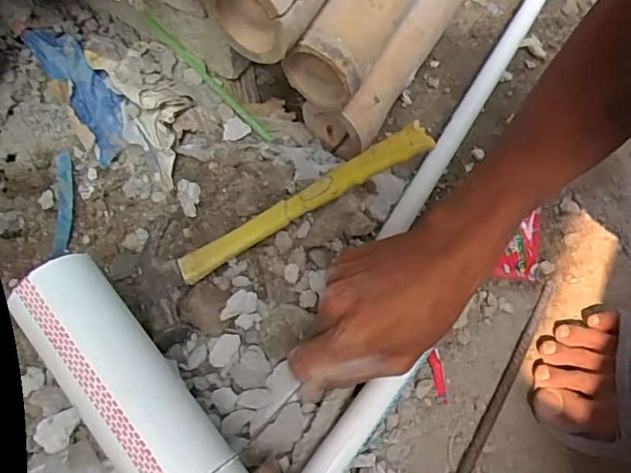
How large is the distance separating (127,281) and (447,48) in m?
0.431

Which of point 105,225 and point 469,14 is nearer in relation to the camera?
point 105,225

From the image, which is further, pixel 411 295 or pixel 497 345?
pixel 497 345

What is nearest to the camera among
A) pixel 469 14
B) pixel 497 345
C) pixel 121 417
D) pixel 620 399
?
pixel 121 417

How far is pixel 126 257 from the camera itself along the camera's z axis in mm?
475

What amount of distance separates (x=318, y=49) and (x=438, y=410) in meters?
0.307

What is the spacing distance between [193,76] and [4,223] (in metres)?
0.234

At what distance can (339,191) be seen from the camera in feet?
1.417

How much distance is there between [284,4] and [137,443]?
11.64 inches

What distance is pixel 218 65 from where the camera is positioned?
1.702 ft

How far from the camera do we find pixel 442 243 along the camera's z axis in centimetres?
33.1

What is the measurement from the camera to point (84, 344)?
1.060 feet

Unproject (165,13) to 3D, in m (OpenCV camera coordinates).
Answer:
(-0.140, -0.208, 0.494)

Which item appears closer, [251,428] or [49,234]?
[251,428]

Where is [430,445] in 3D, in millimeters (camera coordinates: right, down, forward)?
(93, 169, 429)

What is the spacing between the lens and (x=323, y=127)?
519mm

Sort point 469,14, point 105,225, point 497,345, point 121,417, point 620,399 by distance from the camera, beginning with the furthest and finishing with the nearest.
point 469,14 > point 105,225 > point 497,345 > point 620,399 > point 121,417

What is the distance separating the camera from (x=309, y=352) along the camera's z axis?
329mm

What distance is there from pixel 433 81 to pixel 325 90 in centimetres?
17.5

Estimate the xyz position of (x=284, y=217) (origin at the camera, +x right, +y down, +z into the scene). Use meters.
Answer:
(-0.026, -0.016, 0.438)

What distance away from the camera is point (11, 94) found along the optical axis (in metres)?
0.494

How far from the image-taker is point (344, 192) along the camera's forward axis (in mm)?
434

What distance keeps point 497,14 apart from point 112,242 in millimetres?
518
